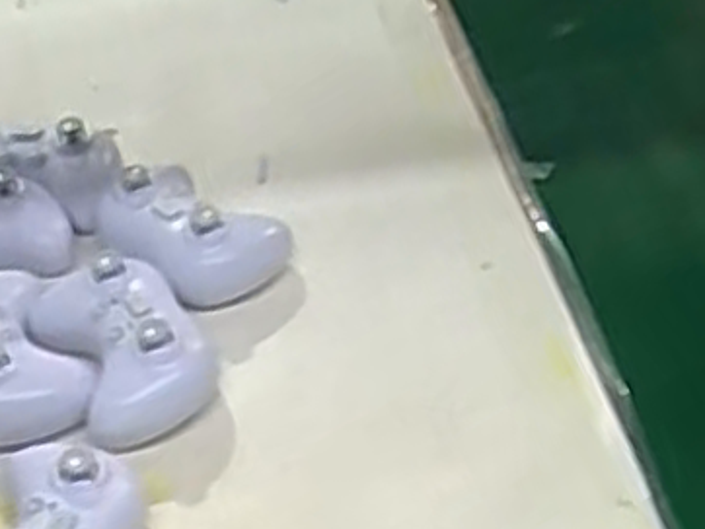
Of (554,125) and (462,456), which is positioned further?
(554,125)

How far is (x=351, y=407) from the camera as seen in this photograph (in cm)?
62.1

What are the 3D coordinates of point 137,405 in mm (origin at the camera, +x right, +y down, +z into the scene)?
(-104, 68, 598)

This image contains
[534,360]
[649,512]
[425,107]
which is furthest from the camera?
[425,107]

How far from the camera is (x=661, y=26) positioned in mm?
1067

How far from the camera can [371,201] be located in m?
0.764

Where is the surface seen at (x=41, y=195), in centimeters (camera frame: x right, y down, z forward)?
(-18.1, -4.0, 71.9)

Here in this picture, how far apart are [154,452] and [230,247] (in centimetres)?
12.8

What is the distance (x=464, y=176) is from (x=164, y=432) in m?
0.267

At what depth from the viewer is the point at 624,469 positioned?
579 mm

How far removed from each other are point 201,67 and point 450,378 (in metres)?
0.335

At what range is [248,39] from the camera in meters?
0.881

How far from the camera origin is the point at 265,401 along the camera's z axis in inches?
24.64

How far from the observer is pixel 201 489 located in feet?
1.925

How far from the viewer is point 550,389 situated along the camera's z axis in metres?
0.618

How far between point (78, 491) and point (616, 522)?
9.35 inches

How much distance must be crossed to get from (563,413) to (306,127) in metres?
0.287

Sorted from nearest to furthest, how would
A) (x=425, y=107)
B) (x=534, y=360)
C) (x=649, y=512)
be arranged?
(x=649, y=512)
(x=534, y=360)
(x=425, y=107)

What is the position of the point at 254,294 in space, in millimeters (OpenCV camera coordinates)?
(-55, 17, 689)

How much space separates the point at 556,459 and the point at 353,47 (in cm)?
39.4

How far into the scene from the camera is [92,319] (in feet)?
2.052

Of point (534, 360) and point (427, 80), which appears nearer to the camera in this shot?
point (534, 360)

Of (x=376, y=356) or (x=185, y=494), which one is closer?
(x=185, y=494)
